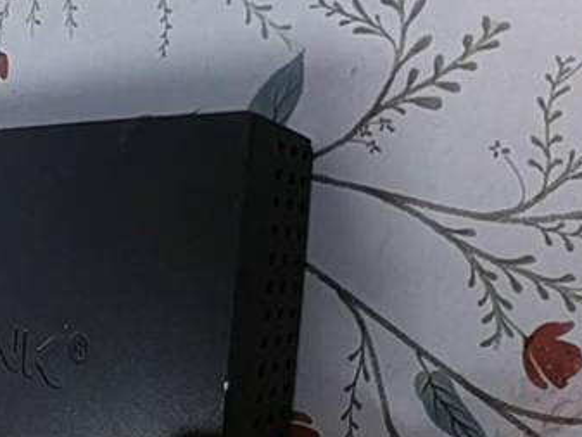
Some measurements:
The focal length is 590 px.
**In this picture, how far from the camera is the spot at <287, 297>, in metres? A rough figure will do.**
about 0.11 meters

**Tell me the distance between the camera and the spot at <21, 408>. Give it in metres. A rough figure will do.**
about 0.12 meters

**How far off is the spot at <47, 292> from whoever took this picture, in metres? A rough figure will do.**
about 0.11 meters

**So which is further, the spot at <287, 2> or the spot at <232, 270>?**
the spot at <287, 2>

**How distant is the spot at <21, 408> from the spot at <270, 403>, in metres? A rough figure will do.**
about 0.06 meters

